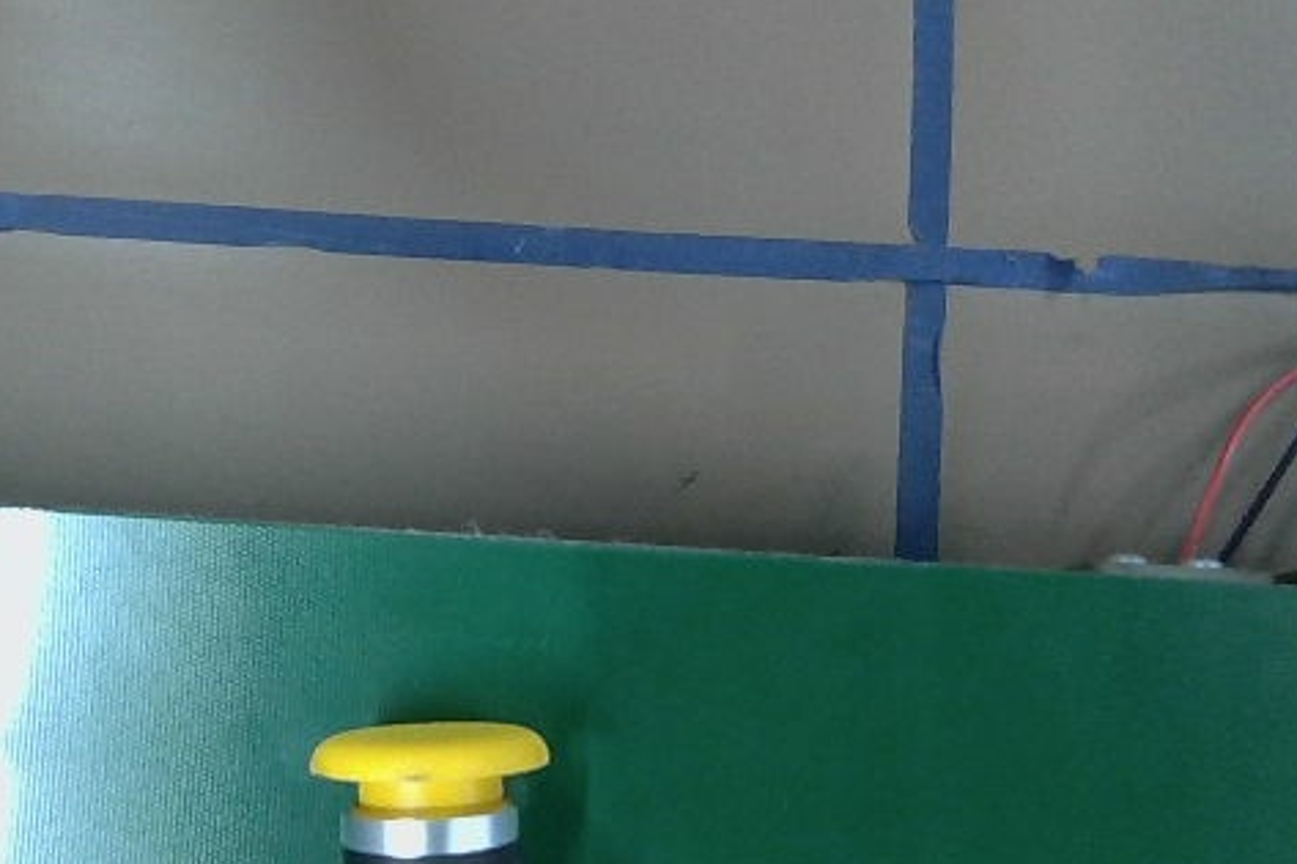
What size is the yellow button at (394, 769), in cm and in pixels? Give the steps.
Actual size ≈ 3.9 cm
Opposite edges: (311, 769), (541, 769)
Apparent size = 541 - 311 = 230 px
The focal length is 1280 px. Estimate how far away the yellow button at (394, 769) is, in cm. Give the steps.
Distance = focal length × actual size / apparent size = 1280 × 3.9 / 230 = 21.7 cm
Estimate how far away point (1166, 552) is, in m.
0.303
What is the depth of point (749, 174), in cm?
31.6
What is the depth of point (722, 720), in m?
0.229
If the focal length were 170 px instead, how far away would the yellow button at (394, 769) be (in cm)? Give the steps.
Distance = focal length × actual size / apparent size = 170 × 3.9 / 230 = 2.9 cm
